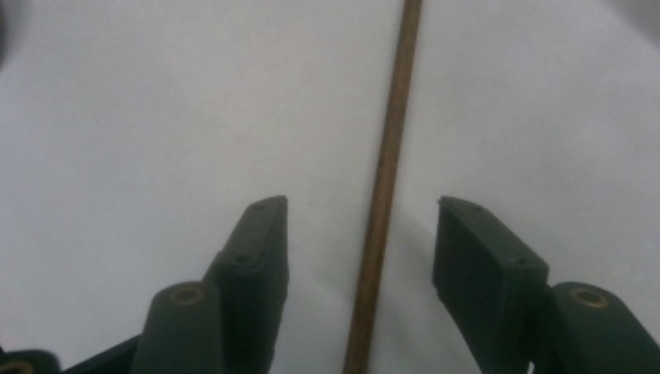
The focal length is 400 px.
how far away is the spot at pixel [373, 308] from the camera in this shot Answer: 0.117 m.
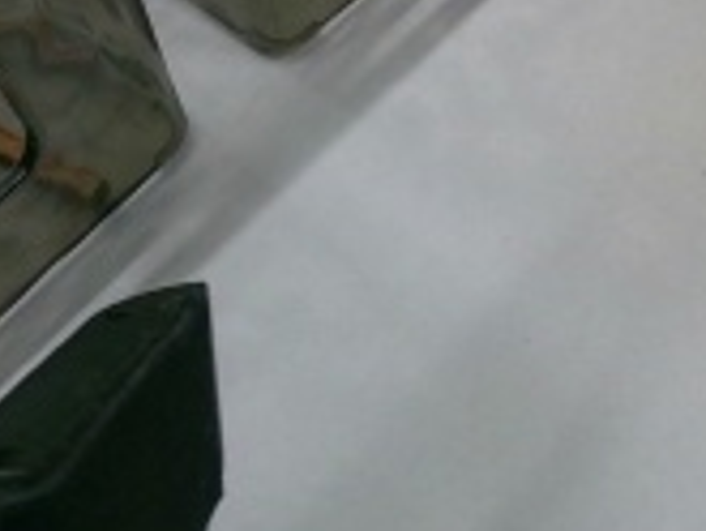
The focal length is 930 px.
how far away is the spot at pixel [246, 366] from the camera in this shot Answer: 0.198 m.
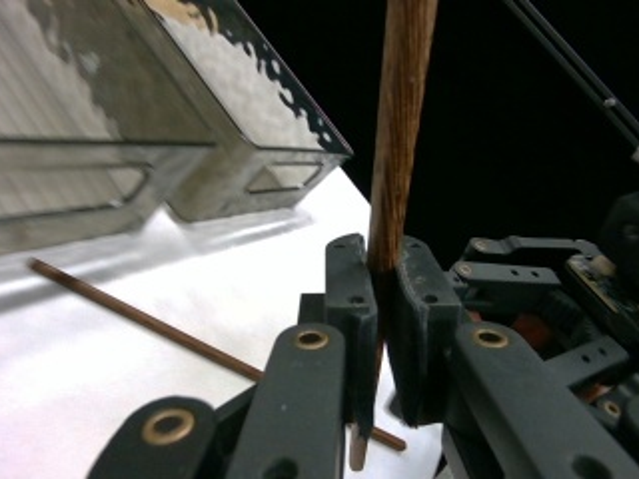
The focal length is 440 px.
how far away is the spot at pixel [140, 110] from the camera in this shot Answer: 0.257 m.
